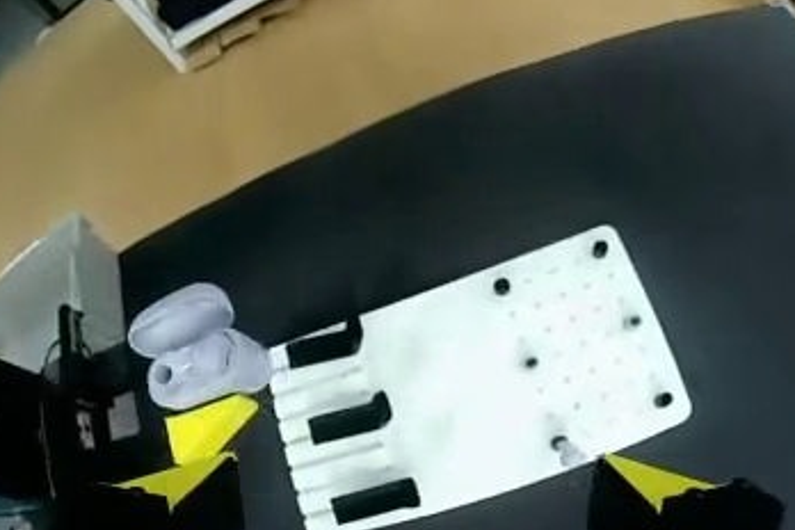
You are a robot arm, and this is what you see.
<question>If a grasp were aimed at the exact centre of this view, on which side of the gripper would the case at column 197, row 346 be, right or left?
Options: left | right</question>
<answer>left</answer>
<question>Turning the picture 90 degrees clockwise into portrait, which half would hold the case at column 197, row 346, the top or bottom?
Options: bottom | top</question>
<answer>top</answer>
